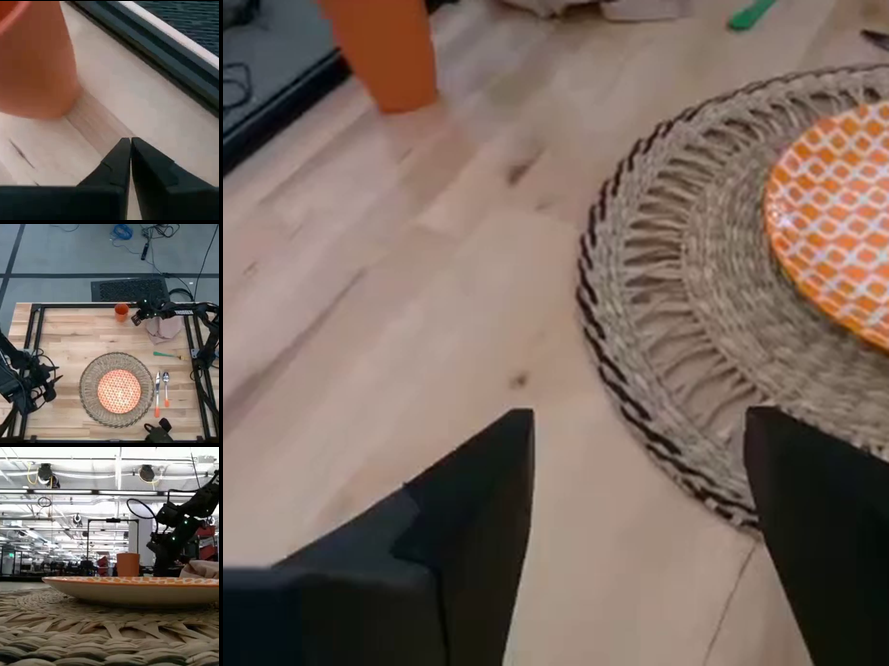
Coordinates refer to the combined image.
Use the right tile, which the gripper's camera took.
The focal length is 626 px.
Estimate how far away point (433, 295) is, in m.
0.380
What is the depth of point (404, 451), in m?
0.316
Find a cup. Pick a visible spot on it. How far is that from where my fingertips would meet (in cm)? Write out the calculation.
Where the fingertips would meet: pixel (641, 434), depth: about 11.0 cm
Cup: pixel (380, 35), depth: about 45.7 cm
Ahead = object depth - fingertip depth = 45.7 - 11.0 = 34.7 cm
Right of the fingertips: about -16.1 cm
Down from the fingertips: about -23.3 cm
Total distance = sqrt(ahead^2 + right^2 + down^2) = sqrt(34.7^2 + (-16.1)^2 + (-23.3)^2) = 44.8 cm
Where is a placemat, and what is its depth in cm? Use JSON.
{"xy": [658, 339], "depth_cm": 33.4}
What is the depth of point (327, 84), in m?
0.548
